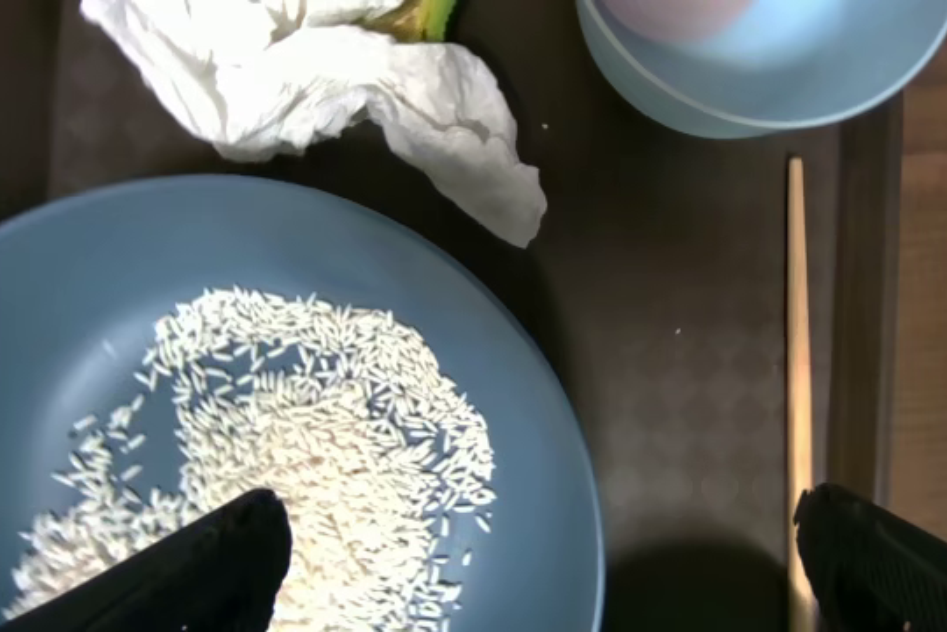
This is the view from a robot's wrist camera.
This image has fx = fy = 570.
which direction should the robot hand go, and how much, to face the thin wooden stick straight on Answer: 9.1cm right, then 0.8cm up
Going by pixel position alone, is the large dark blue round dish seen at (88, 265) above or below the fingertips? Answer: above
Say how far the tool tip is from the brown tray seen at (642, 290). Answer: approximately 11.8cm
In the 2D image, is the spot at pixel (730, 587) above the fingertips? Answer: no
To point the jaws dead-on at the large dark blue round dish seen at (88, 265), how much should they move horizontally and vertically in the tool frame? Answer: 12.7cm left, then 1.5cm up
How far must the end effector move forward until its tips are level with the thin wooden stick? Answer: approximately 12.0cm
